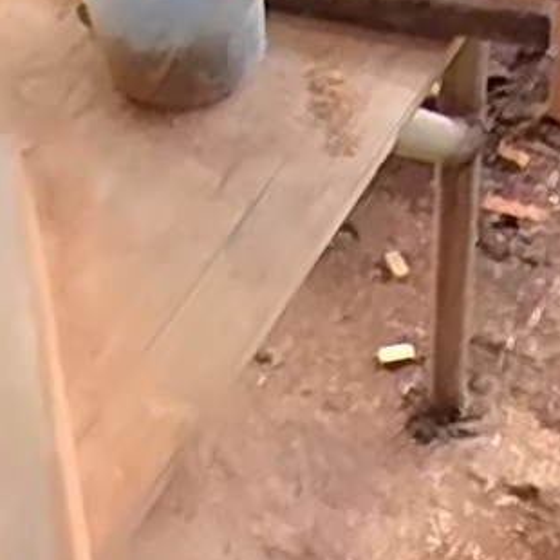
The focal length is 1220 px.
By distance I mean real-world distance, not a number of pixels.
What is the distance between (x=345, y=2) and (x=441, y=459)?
897 mm

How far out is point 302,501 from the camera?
1.58m

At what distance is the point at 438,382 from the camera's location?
162.4cm

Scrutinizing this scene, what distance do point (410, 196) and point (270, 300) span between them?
1.16 metres

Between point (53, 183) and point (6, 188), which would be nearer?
point (6, 188)

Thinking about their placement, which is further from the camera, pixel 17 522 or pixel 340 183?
pixel 340 183

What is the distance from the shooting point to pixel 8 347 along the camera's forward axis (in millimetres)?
608

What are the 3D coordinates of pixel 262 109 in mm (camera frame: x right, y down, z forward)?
(-11, -115, 821)

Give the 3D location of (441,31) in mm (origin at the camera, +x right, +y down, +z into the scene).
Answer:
(116, -179, 869)

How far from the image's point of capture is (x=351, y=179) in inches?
30.76

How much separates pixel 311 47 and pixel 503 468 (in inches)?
35.05

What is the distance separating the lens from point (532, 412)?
163.2 cm

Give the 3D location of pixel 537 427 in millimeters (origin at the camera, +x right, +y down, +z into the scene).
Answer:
(345, 198, 1621)

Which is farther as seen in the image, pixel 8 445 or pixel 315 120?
pixel 315 120

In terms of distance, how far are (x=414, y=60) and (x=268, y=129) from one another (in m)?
0.12

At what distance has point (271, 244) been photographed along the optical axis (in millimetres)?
753

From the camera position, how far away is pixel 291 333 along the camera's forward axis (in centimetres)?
176.7

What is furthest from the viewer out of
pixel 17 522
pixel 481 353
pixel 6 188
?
pixel 481 353

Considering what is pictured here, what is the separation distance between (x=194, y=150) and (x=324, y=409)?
3.049 ft

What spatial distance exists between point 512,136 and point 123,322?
131.7 centimetres

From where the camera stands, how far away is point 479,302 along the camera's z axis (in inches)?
66.60

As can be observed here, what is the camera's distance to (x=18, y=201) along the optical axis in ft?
2.27

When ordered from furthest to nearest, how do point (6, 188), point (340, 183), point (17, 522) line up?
point (340, 183)
point (6, 188)
point (17, 522)
